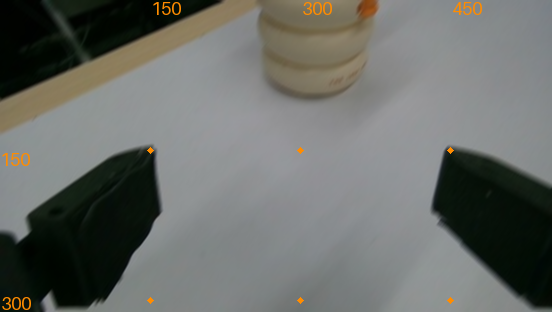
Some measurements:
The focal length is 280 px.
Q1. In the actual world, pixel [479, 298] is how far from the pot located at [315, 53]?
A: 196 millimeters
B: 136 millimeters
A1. A

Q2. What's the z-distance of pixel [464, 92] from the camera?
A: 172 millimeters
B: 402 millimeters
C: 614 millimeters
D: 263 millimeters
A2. D

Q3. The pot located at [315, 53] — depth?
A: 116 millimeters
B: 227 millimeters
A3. B

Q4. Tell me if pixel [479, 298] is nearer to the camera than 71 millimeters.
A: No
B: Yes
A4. A

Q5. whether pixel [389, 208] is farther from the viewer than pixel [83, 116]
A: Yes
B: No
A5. B

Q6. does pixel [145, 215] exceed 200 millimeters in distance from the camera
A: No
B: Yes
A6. A

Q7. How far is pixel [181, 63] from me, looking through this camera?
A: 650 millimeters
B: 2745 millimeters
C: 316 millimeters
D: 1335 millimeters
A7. C

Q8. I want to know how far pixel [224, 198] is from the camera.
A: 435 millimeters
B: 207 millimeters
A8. B

